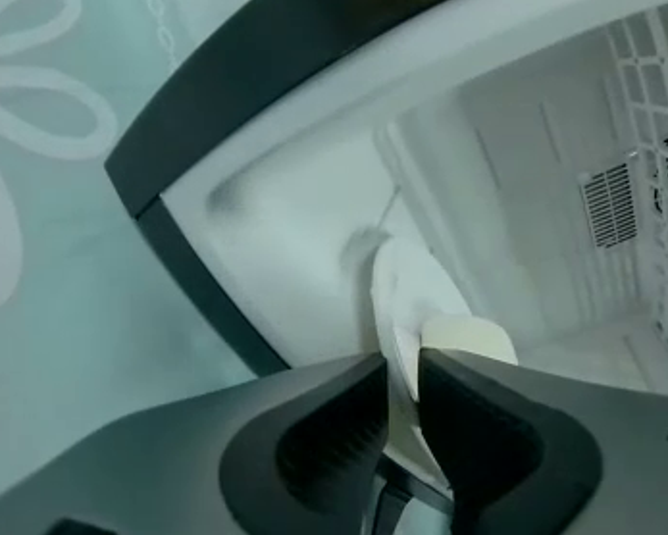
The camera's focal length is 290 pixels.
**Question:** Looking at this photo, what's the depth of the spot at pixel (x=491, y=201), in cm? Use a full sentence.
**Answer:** The spot at pixel (x=491, y=201) has a depth from the camera of 22.1 cm.

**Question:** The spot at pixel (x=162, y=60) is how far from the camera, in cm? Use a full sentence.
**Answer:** Seen from the camera, the spot at pixel (x=162, y=60) lies at a depth of 13.4 cm.

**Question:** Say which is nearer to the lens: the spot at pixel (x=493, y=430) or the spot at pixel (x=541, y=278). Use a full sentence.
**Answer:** Measured from the camera, the closer of the spot at pixel (x=493, y=430) and the spot at pixel (x=541, y=278) is the spot at pixel (x=493, y=430).

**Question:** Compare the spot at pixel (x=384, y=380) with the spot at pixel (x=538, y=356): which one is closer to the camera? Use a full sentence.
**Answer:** Between the spot at pixel (x=384, y=380) and the spot at pixel (x=538, y=356), the one that comes first in depth is the spot at pixel (x=384, y=380).

